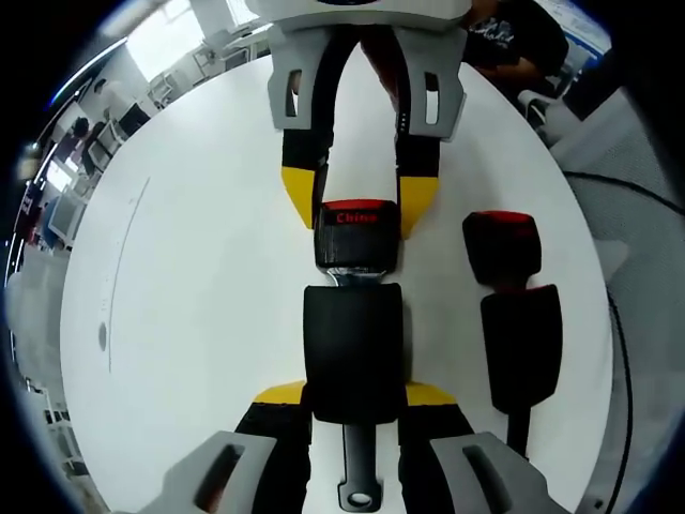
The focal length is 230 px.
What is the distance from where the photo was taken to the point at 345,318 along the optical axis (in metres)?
0.11

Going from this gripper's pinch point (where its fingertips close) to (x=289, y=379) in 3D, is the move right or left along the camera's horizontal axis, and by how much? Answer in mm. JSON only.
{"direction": "left", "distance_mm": 44}

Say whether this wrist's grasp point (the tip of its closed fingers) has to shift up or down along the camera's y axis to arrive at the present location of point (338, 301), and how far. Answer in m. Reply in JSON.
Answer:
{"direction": "up", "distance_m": 0.045}

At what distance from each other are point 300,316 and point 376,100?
24.4 cm

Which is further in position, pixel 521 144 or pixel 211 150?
pixel 211 150

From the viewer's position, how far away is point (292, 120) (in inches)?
3.72

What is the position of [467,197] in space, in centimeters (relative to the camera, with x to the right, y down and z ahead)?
(8.9, -6.0, 15.5)

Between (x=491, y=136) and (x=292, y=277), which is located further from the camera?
(x=491, y=136)

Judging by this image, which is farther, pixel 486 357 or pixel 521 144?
pixel 521 144

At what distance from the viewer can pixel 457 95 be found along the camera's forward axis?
7.3cm

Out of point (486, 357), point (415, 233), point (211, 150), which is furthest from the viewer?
point (211, 150)

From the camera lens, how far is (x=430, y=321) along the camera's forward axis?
0.13 meters

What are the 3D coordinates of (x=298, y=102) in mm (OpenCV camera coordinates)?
(-28, -87, 88)

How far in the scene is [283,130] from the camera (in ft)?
0.33

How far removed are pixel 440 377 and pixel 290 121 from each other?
16.8 cm

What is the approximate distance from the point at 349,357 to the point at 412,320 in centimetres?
5.0

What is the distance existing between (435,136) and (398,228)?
57mm

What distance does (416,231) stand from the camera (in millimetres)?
149

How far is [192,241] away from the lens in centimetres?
17.0

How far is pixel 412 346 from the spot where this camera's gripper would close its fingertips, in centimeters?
3.8

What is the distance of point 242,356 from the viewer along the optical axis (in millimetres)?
136

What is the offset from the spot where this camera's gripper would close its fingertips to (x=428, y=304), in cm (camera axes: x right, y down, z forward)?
(4.3, -4.0, 1.9)

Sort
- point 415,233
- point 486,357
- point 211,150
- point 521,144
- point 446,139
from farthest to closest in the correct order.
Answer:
point 211,150 > point 521,144 > point 415,233 > point 486,357 > point 446,139

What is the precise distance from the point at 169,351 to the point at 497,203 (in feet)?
0.99

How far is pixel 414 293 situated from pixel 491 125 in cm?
22.1

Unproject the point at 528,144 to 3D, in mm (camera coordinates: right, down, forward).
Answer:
(202, -151, 171)

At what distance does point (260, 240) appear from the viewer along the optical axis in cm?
16.0
